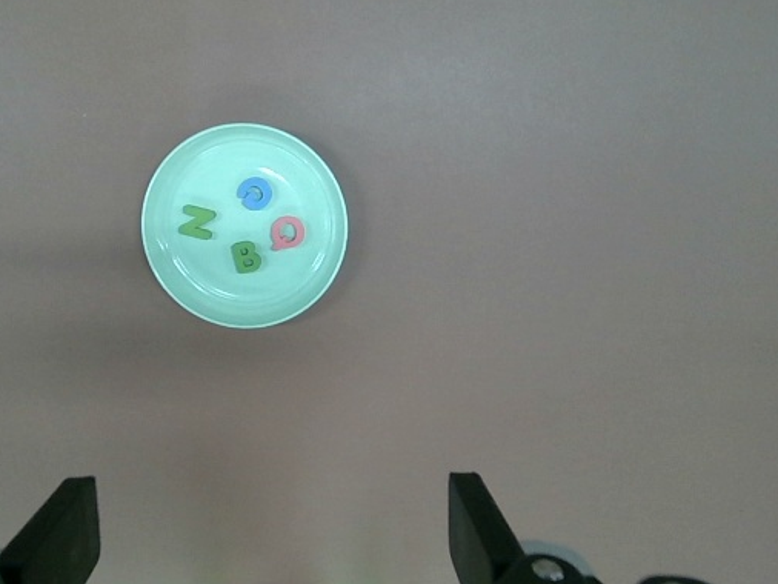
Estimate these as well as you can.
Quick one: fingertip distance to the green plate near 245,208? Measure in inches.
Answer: Something like 17.6 in.
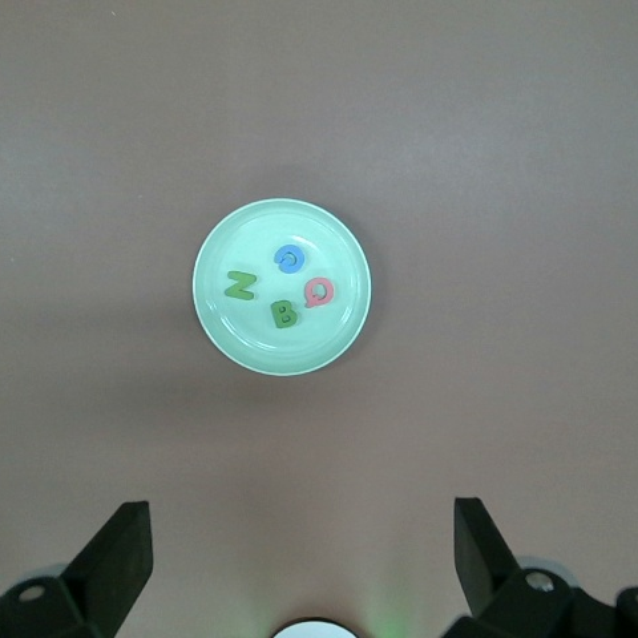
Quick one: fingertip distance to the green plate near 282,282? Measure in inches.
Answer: Something like 17.5 in.
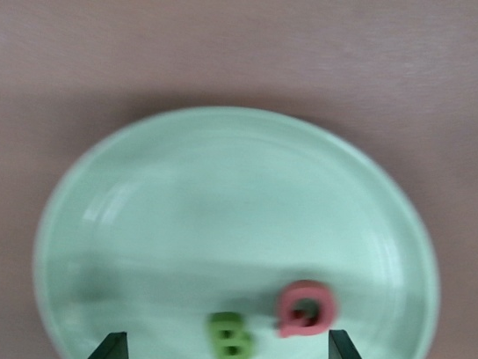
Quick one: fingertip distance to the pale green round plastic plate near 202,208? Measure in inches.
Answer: Something like 2.5 in.
